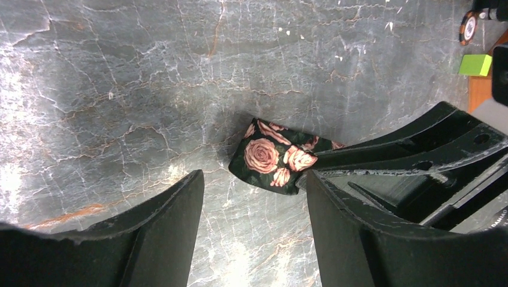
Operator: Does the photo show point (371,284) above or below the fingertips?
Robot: below
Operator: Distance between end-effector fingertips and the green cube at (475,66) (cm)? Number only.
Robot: 36
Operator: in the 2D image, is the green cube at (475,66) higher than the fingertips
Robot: yes
